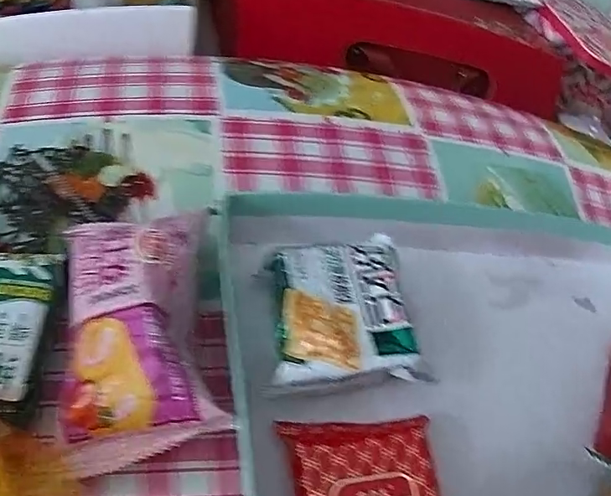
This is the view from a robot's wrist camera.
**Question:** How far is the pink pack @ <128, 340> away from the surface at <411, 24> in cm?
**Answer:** About 38.1 centimeters apart.

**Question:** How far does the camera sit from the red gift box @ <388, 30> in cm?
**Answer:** Estimated at 41.7 centimeters.

